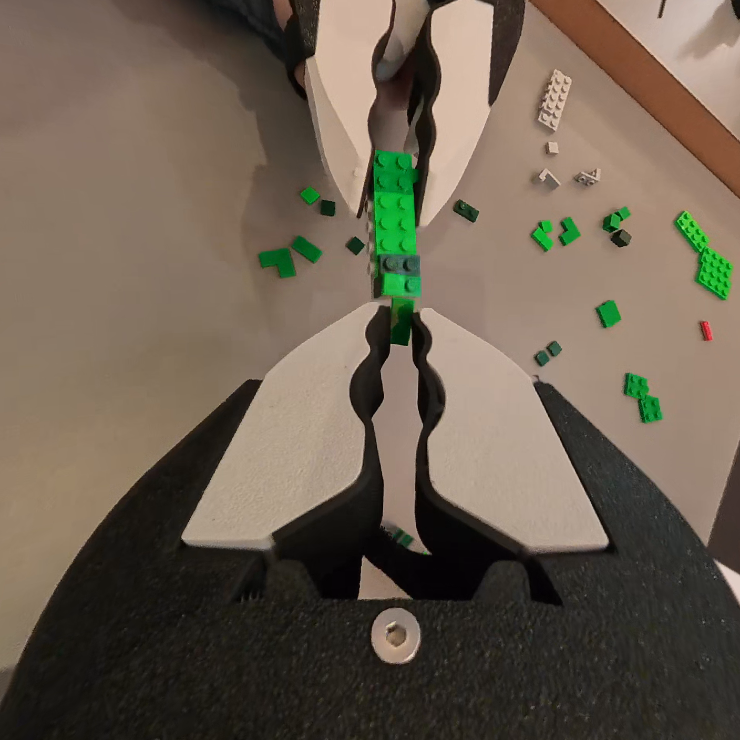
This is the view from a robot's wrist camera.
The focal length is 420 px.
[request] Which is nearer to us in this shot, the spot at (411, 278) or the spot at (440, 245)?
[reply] the spot at (411, 278)
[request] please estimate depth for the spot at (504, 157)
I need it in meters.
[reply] 0.278 metres
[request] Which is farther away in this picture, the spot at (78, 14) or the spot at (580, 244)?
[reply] the spot at (580, 244)
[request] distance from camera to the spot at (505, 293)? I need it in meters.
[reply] 0.271 metres
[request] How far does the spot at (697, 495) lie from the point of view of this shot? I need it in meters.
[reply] 0.297 metres
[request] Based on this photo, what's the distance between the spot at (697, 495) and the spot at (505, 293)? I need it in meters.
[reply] 0.208 metres
